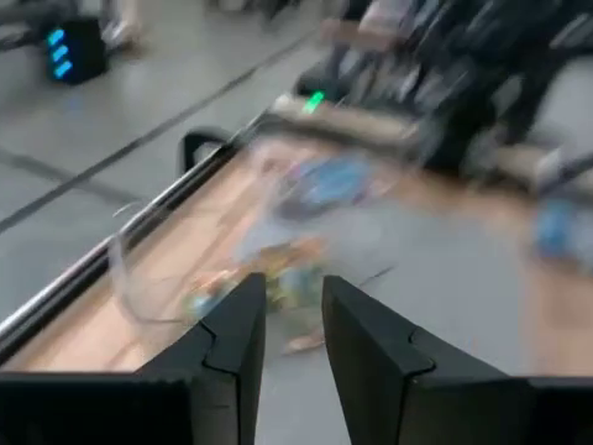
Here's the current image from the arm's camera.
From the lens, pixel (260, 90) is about 137.8in away.
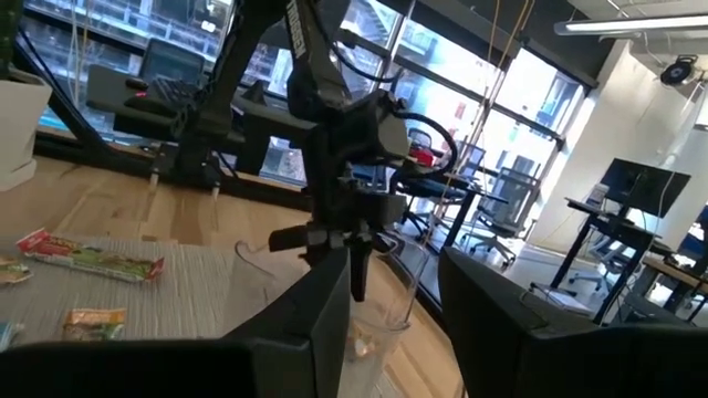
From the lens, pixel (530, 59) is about 159.8in away.
